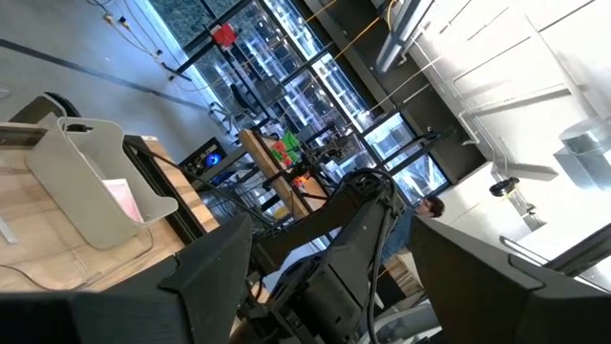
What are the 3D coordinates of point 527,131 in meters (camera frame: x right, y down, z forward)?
(2.326, -0.460, 3.235)

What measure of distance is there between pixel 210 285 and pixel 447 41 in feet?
13.475

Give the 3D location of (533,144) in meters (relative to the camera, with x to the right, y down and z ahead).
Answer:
(2.421, -0.324, 3.282)

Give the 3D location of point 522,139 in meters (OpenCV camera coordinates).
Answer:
(2.391, -0.388, 3.401)

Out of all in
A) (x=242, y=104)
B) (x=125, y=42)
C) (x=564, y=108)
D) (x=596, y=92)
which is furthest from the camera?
(x=242, y=104)

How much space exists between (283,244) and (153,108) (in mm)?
2838

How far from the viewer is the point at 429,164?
421.5 centimetres

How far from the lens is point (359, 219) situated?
0.360 metres

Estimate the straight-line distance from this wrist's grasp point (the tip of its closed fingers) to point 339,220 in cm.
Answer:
41.9

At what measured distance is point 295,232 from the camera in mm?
576

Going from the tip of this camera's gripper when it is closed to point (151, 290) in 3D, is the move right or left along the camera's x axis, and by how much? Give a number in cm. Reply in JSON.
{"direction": "left", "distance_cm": 3.9}

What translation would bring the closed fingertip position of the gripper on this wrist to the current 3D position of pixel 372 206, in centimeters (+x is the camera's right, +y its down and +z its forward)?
(7.0, 2.0, 27.2)

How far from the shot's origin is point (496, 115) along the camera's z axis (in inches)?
139.13

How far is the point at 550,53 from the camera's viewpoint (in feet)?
7.629

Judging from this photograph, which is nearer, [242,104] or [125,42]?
[125,42]

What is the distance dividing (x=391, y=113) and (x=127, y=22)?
3.508 meters

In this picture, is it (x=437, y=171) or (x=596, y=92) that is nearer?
(x=596, y=92)

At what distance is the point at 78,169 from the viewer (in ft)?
1.412

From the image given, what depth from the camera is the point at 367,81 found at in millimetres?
4186

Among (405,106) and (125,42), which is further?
(405,106)

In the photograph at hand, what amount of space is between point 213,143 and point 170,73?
2.104 meters

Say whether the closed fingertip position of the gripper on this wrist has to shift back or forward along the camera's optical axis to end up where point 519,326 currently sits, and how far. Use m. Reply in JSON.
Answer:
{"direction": "back", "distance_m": 0.050}

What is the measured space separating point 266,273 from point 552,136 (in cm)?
342.1

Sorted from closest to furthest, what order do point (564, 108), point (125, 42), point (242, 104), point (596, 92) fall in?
point (596, 92) → point (564, 108) → point (125, 42) → point (242, 104)

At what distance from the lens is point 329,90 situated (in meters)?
4.077

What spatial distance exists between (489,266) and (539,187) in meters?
4.239

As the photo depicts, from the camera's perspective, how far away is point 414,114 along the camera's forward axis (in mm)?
4264
